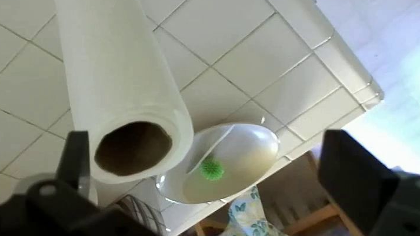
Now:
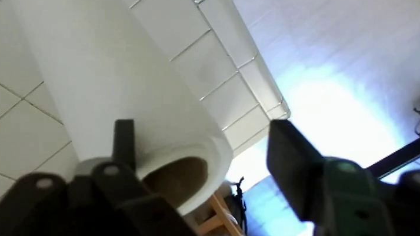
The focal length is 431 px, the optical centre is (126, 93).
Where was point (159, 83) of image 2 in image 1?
[141, 69]
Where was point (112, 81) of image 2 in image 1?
[106, 68]
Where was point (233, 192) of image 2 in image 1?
hidden
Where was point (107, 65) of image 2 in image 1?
[105, 55]
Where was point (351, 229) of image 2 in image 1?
on the gripper
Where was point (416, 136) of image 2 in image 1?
out of view
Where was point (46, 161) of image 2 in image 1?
hidden
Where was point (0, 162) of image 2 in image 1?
hidden
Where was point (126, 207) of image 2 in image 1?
on the gripper
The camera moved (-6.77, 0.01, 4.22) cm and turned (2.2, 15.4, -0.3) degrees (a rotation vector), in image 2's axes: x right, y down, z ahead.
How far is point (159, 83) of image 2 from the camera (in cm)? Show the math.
Match in image 1: (141, 69)
Lens distortion: small
With the camera's turn undone = (141, 69) rotated by (-2.2, -15.4, 0.3) degrees = (23, 85)
Shift in x = 23 - 159 = -136 px
Pixels from centre = 23 - 126 = -103 px
Depth = (focal length × move right - pixels from centre × move ahead) / shift = (431 × (-6.77) - (-103) × 4.22) / (-136) = (-2917.87 - (-434.66)) / (-136) = -2483.21 / (-136) = 18.3 cm
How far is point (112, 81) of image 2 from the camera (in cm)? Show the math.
Match in image 1: (106, 68)
Lens distortion: small
With the camera's turn undone = (106, 68) rotated by (-2.2, -15.4, 0.3) degrees = (-14, 83)
Shift in x = -14 - 112 = -126 px
Pixels from centre = -14 - 126 = -140 px
Depth = (focal length × move right - pixels from centre × move ahead) / shift = (431 × (-6.77) - (-140) × 4.22) / (-126) = (-2917.87 - (-590.8)) / (-126) = -2327.07 / (-126) = 18.5 cm
